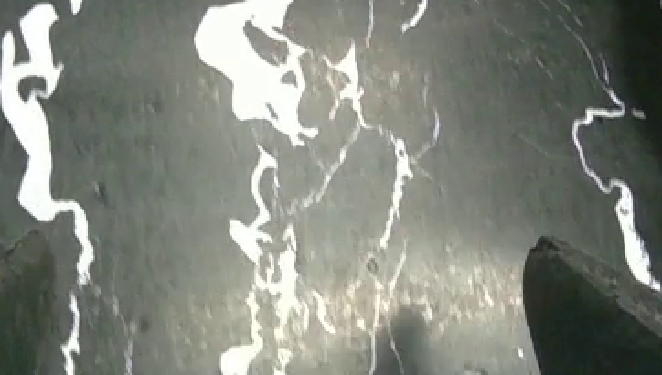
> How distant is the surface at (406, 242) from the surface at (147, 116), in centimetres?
about 6.8 cm
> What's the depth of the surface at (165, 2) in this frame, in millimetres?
about 192 mm
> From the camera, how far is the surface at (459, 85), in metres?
about 0.202 m
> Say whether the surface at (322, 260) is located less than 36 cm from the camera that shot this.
yes
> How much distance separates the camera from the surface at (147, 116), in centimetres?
about 18.3 cm
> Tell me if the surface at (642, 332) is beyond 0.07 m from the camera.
yes
